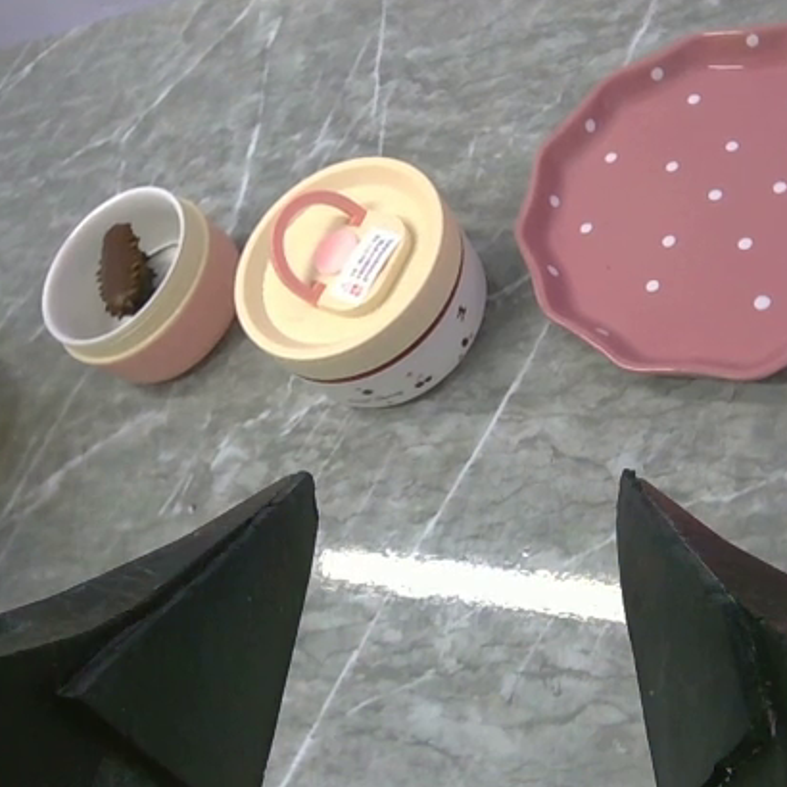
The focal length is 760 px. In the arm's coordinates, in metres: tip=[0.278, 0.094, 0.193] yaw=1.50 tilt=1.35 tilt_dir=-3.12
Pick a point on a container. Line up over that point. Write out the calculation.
Container: pixel (361, 283)
Spot straight below the gripper: (661, 631)
Gap right in the image ≈ -0.109 m
Gap up in the image ≈ 0.153 m
Image right, in the arm's axes = (cos(yaw), sin(yaw)) = (cos(1.50), sin(1.50)) = (0.071, 0.997)
Image up, in the arm's axes = (-sin(yaw), cos(yaw)) = (-0.997, 0.071)
Move = gap right × image right + gap up × image up = -0.109 × (0.071, 0.997) + 0.153 × (-0.997, 0.071) = (-0.160, -0.098) m
Target = tip + move = (0.278, 0.094) + (-0.160, -0.098) = (0.118, -0.004) m
Distance to move = √((-0.160)² + (-0.098)²) = 0.188 m
Lined up before the move (within 0.02 m)? 0.188 ≥ 0.02, so no
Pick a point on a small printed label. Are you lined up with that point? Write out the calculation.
Small printed label: pixel (379, 244)
Spot straight below the gripper: (661, 631)
Gap right in the image ≈ -0.101 m
Gap up in the image ≈ 0.172 m
Image right, in the arm's axes = (cos(yaw), sin(yaw)) = (cos(1.50), sin(1.50)) = (0.071, 0.997)
Image up, in the arm's axes = (-sin(yaw), cos(yaw)) = (-0.997, 0.071)
Move = gap right × image right + gap up × image up = -0.101 × (0.071, 0.997) + 0.172 × (-0.997, 0.071) = (-0.179, -0.088) m
Target = tip + move = (0.278, 0.094) + (-0.179, -0.088) = (0.099, 0.006) m
Distance to move = √((-0.179)² + (-0.088)²) = 0.199 m
Lined up (within 0.02 m)? 0.199 ≥ 0.02, so no
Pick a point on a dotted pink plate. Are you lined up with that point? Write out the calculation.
Dotted pink plate: pixel (739, 202)
Spot straight below the gripper: (661, 631)
Gap right in the image ≈ 0.058 m
Gap up in the image ≈ 0.192 m
Image right, in the arm's axes = (cos(yaw), sin(yaw)) = (cos(1.50), sin(1.50)) = (0.071, 0.997)
Image up, in the arm's axes = (-sin(yaw), cos(yaw)) = (-0.997, 0.071)
Move = gap right × image right + gap up × image up = 0.058 × (0.071, 0.997) + 0.192 × (-0.997, 0.071) = (-0.187, 0.071) m
Target = tip + move = (0.278, 0.094) + (-0.187, 0.071) = (0.091, 0.165) m
Distance to move = √((-0.187)² + 0.071²) = 0.200 m
Lined up (within 0.02 m)? 0.200 ≥ 0.02, so no
